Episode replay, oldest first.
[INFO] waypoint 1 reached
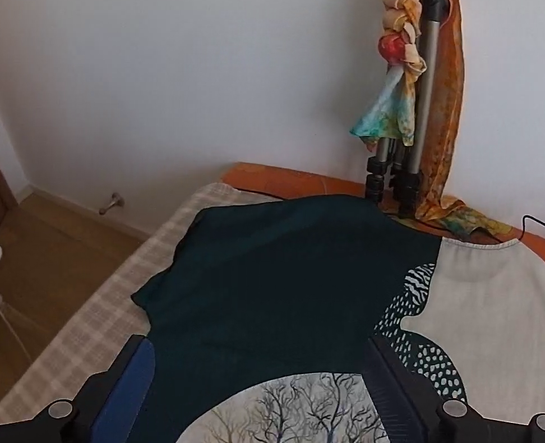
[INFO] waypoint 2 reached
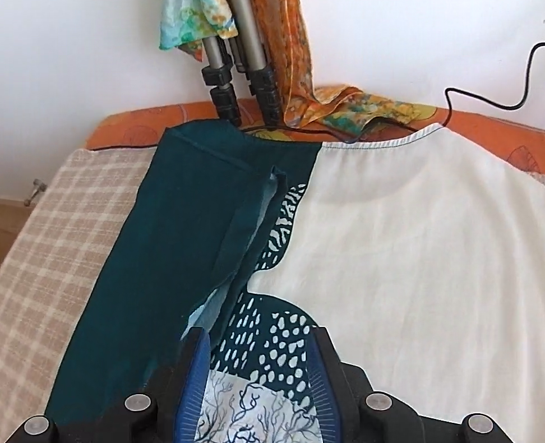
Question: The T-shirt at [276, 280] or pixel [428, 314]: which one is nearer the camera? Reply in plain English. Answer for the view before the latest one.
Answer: Of the T-shirt at [276, 280] and pixel [428, 314], the camera is closer to pixel [428, 314].

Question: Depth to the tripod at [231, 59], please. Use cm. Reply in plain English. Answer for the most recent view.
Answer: Seen from the camera, the tripod at [231, 59] lies at a depth of 31.2 cm.

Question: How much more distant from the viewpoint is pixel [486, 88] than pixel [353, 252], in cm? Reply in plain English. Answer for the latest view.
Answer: Along the viewing axis, pixel [486, 88] lies beyond pixel [353, 252] by 4.1 cm.

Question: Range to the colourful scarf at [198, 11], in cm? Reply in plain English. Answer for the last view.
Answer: From where the picture was taken, the colourful scarf at [198, 11] is about 25.4 cm away.

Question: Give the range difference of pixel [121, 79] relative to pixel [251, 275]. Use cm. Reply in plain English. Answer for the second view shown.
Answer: Seen from the camera, pixel [121, 79] lies further off than pixel [251, 275] by about 17.9 cm.

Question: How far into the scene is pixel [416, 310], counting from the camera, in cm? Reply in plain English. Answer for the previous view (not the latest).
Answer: The camera's distance to pixel [416, 310] comes out to 33.1 cm.

